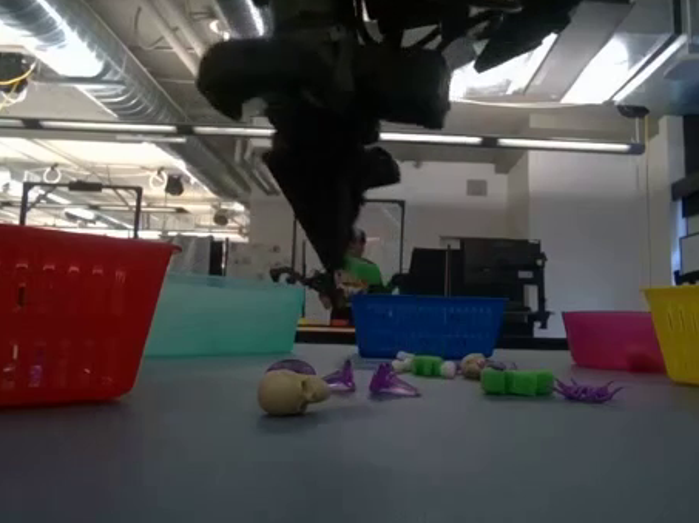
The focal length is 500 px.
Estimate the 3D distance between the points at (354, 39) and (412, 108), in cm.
5.7
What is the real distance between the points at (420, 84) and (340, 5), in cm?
8.4
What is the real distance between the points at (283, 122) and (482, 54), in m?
0.291
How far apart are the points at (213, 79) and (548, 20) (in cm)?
34.6
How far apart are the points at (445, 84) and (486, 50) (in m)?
0.222
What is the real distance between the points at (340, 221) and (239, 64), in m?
0.104
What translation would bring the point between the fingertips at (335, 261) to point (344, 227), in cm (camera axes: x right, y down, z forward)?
0.5, -2.2, 0.6
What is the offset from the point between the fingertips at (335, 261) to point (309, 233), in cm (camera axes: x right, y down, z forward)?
-1.5, -1.7, -0.6
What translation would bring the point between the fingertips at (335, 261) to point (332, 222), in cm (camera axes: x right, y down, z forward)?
-0.1, -2.3, -1.1
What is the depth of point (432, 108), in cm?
31.0
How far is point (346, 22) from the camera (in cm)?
31.1
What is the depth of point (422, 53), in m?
0.292
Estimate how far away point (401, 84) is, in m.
0.293
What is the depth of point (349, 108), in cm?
31.6
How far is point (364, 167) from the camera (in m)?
0.330
